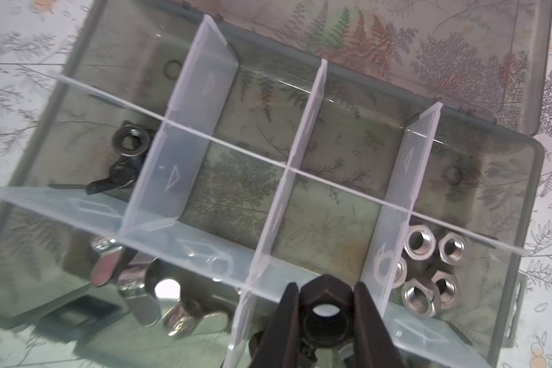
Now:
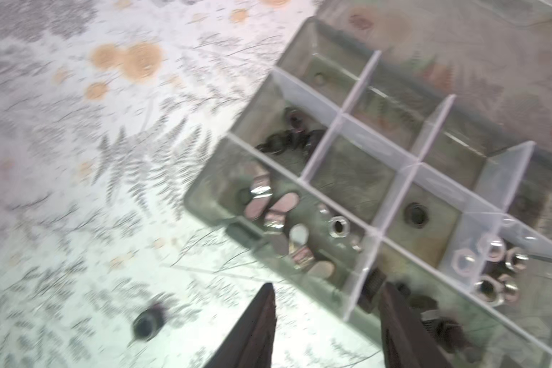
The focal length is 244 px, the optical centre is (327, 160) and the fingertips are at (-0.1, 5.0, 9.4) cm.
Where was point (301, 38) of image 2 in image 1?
[113, 19]
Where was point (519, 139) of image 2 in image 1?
[427, 103]
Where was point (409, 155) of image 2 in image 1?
[273, 161]
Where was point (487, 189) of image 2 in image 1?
[401, 172]
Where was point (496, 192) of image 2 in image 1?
[408, 177]
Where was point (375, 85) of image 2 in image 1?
[248, 63]
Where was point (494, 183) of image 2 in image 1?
[407, 165]
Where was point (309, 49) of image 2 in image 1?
[146, 30]
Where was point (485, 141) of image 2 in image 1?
[400, 107]
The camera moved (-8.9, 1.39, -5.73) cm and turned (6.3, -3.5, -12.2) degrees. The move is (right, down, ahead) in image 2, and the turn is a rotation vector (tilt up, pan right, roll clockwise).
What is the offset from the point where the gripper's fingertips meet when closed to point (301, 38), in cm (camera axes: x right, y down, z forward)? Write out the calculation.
Same point in image 1: (113, 19)
Lens distortion: small
Corrected for the turn = (113, 19) rotated by (-6.3, 3.5, 12.2) degrees = (177, 23)
Parallax in x = 177 − 301 = -124 px
Pixels from centre = 177 − 327 = -150 px
Depth = (focal length × move right − pixels from centre × move ahead) / parallax = (244 × (-8.9) − (-150) × (-5.73)) / (-124) = (-2171.6 − 859.5) / (-124) = -3031.1 / (-124) = 24.4 cm
Right of the camera ≈ -2.6 cm
Down from the camera ≈ -11.4 cm
From the fingertips = (right, down, depth) − fingertips = (-2.6, -11.4, 24.4) − (-0.1, 5.0, 9.4) = (-2.5, -16.4, 15.0) cm
Between the fingers? no
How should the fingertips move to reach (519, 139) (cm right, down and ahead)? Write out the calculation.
Same point in image 1: (427, 103)
Lens distortion: small
Corrected for the turn = (427, 103) rotated by (-6.3, 3.5, 12.2) degrees = (450, 153)
Parallax in x = 450 − 519 = -69 px
Pixels from centre = 450 − 327 = 123 px
Depth = (focal length × move right − pixels from centre × move ahead) / parallax = (244 × (-8.9) − 123 × (-5.73)) / (-69) = (-2171.6 − (-704.79)) / (-69) = -1466.81 / (-69) = 21.3 cm
Right of the camera ≈ 16.9 cm
Down from the camera ≈ -1.7 cm
From the fingertips = (right, down, depth) − fingertips = (16.9, -1.7, 21.3) − (-0.1, 5.0, 9.4) = (17.0, -6.7, 11.9) cm
Between the fingers? no
